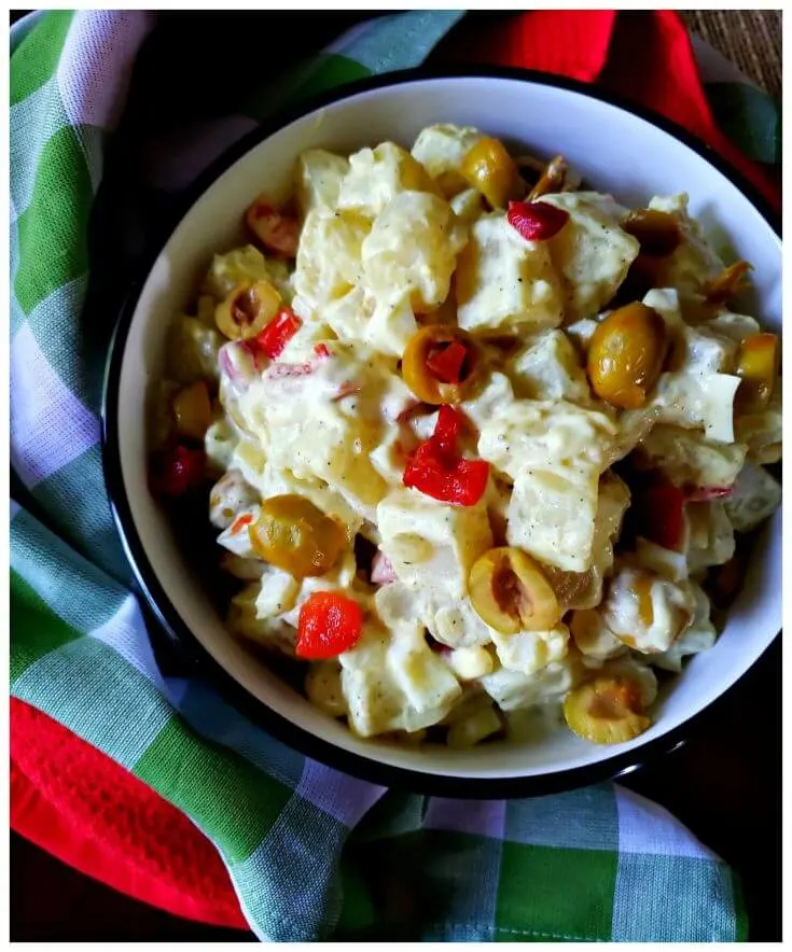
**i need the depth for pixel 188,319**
13 inches

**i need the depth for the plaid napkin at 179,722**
12 inches

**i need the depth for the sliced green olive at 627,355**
11 inches

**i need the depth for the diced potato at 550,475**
11 inches

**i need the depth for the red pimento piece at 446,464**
11 inches

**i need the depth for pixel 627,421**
11 inches

